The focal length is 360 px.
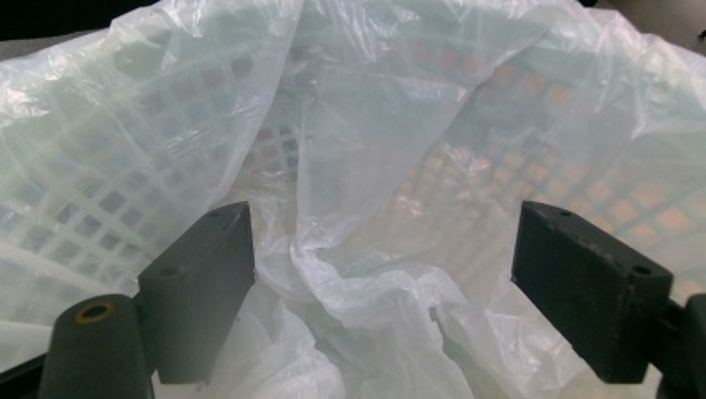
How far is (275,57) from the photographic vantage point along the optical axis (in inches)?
5.73

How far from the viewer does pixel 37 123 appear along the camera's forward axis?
0.113 metres

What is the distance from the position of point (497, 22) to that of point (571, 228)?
0.294 ft

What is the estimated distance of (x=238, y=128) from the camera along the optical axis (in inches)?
6.13

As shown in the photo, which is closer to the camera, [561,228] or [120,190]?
[561,228]

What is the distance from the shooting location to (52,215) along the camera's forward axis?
0.409 feet

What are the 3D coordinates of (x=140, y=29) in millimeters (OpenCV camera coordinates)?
(-72, -58, 122)

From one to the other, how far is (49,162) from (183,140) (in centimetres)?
4.5

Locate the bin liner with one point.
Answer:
(367, 167)

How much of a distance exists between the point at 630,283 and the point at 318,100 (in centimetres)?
13.4

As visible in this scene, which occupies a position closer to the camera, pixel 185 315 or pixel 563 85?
pixel 185 315

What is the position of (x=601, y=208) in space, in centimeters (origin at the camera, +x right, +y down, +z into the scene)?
(10.5, 0.4, 15.1)

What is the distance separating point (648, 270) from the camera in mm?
67

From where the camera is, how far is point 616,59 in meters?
0.124

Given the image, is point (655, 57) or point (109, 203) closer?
point (655, 57)

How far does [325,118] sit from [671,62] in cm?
12.7

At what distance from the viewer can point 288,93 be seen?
16.5 cm

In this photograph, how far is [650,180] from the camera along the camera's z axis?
13.1 cm
